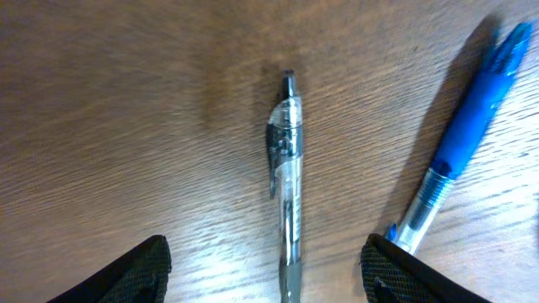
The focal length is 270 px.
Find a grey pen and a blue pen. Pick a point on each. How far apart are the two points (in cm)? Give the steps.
Grey pen: pixel (285, 123), depth ≈ 10.3 cm
Blue pen: pixel (494, 78), depth ≈ 9.2 cm
Difference in the image plane ≈ 7.3 cm
Depth difference = 10.3 − 9.2 = 1.1 cm
Total distance = √(difference in the image plane² + depth difference²) = √(7.3² + 1.1²) = 7.4 cm
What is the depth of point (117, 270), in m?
0.067
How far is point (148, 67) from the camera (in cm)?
10.4
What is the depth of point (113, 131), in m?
0.116
